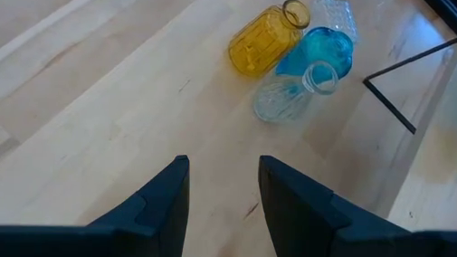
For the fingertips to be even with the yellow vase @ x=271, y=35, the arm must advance 9.5in.
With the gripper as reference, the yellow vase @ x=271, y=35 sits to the right.
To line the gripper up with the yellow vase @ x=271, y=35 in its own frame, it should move 2.9in right and 1.1in up.
